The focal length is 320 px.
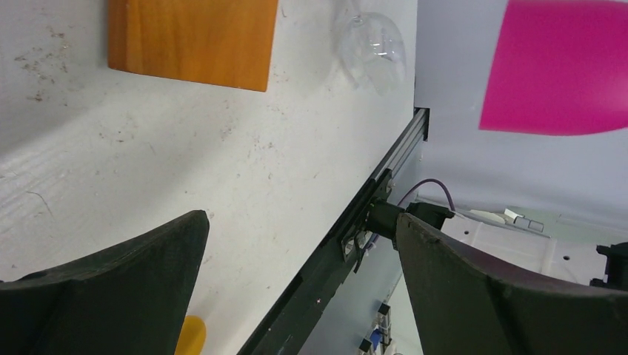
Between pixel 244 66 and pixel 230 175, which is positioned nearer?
pixel 244 66

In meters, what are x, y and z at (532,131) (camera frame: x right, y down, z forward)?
(0.131, -0.030, 0.188)

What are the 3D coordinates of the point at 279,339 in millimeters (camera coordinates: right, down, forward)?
(-48, 229, 464)

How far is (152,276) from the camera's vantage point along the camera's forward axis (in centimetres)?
9.9

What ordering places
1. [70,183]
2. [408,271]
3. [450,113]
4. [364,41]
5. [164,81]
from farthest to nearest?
[450,113]
[364,41]
[164,81]
[70,183]
[408,271]

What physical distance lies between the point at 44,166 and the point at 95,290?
14.3 centimetres

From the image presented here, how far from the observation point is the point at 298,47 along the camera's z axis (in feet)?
1.040

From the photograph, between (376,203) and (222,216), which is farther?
(376,203)

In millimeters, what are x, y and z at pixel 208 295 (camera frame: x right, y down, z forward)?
(-102, 112, 313)

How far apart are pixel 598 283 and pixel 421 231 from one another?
398mm

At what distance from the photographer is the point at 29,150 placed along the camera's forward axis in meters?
0.166

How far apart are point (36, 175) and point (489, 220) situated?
907 mm

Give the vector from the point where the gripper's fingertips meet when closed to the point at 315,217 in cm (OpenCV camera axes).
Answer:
(1.0, 3.3, 30.0)

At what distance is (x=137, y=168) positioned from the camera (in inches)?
8.53

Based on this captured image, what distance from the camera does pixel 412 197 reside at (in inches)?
32.93

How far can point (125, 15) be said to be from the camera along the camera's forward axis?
0.166 m

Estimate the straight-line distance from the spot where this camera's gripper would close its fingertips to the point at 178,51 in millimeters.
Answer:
132

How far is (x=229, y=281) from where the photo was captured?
0.332m

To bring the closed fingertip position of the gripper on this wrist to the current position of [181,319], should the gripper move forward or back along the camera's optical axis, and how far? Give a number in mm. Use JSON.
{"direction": "back", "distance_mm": 28}

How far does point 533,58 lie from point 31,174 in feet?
0.879

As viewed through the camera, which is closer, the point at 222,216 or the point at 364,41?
the point at 222,216

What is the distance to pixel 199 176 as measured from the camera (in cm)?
26.3

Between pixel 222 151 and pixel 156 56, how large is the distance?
102 millimetres

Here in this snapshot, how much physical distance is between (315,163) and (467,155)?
52.0 centimetres

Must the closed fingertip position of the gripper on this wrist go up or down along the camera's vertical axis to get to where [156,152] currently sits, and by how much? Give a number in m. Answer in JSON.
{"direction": "up", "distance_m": 0.037}

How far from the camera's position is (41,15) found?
0.507 ft

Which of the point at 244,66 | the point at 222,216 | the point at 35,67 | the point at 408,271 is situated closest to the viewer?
the point at 408,271
